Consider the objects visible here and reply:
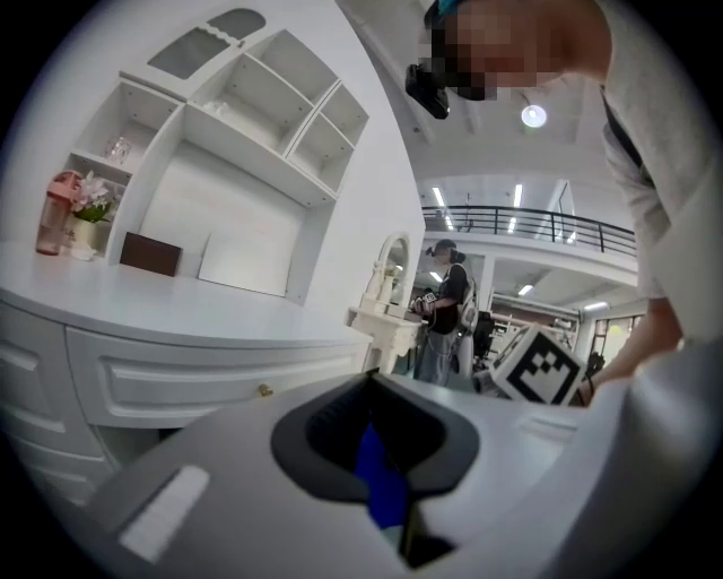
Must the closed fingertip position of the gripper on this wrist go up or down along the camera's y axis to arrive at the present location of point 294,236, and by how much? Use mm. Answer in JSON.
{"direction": "up", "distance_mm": 332}

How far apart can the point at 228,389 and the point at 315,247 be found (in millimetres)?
642

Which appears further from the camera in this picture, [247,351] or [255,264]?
[255,264]

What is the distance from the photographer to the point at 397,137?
4.518ft

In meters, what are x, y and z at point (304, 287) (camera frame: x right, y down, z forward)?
(-0.270, -0.008, 0.724)

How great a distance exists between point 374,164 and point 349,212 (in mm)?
521

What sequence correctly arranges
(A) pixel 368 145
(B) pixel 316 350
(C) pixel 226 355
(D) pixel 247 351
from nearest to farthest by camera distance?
1. (C) pixel 226 355
2. (D) pixel 247 351
3. (B) pixel 316 350
4. (A) pixel 368 145

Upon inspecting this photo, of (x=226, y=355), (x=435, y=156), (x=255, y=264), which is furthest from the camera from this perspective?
(x=435, y=156)

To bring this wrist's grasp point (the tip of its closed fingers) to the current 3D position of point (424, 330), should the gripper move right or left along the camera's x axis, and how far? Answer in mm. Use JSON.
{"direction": "right", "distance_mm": 506}

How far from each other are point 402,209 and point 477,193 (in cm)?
475.1

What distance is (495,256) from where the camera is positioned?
10.066 ft

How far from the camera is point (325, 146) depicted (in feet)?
2.389

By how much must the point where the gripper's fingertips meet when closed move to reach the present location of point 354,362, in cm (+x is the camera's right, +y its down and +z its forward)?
(-3.9, 14.7, 33.2)

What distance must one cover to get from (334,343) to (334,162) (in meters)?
0.927

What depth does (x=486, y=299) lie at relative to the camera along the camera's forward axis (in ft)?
9.881

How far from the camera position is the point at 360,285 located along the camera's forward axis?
4.396 feet

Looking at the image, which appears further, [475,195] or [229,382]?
[475,195]

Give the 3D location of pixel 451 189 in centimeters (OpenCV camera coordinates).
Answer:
(278.1, -325.6, 469.3)

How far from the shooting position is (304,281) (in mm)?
734

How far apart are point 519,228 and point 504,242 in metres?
1.122

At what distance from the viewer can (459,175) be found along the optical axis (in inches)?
165.29

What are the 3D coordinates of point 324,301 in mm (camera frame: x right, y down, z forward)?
(-258, 75, 1052)

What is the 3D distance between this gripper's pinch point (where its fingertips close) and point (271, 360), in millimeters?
225

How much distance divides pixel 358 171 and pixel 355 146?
0.340 metres

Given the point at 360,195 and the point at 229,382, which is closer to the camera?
the point at 229,382

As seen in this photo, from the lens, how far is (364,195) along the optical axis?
1.151 m

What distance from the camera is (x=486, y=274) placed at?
310.7cm
